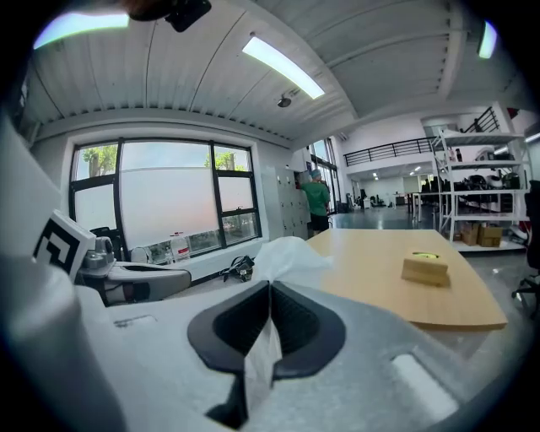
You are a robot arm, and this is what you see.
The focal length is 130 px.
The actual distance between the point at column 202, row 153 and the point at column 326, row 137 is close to 2.77 metres.
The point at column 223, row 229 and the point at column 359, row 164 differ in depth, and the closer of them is the point at column 223, row 229.
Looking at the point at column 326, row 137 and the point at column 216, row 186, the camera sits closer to the point at column 216, row 186.
